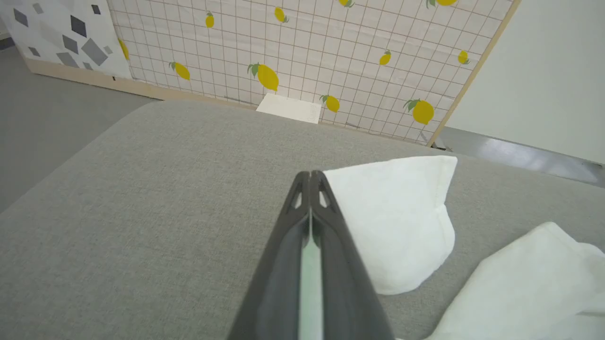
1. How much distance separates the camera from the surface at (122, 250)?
7.8 inches
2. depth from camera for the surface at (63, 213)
8.6 inches
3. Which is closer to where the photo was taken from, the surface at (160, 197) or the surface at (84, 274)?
the surface at (84, 274)
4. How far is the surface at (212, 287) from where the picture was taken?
7.3 inches
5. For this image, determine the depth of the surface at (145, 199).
9.4 inches
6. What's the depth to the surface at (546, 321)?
7.1 inches
